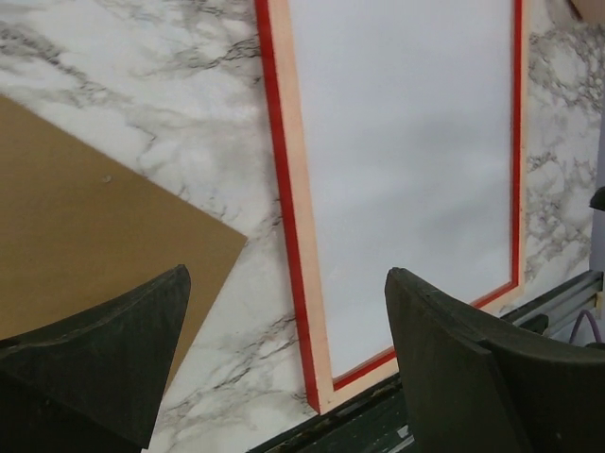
I want to know how far pixel 120,186 is from pixel 159,304. (in centimeters) Roughly is fine. Just the number.

13

How far is pixel 590,85 from me, looking through this camera (centimeters)? Roughly is fine. Just the number.

56

distance camera pixel 167,181
(in centimeters) Roughly is fine. Just the number.

24

